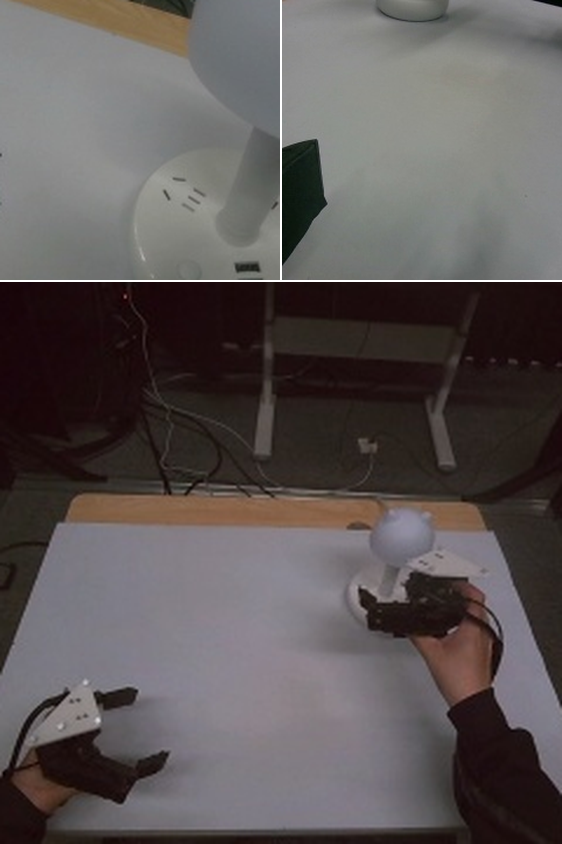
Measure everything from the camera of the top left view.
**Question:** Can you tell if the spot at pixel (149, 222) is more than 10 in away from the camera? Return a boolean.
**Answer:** False

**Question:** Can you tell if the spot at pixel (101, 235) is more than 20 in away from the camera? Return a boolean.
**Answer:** False

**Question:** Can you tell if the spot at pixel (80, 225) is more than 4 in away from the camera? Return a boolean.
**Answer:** True

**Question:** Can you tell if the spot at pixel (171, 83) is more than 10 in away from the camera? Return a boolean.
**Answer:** True

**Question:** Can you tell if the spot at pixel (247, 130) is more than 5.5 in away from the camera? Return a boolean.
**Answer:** True

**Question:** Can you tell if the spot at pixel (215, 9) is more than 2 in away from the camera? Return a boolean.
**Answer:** True

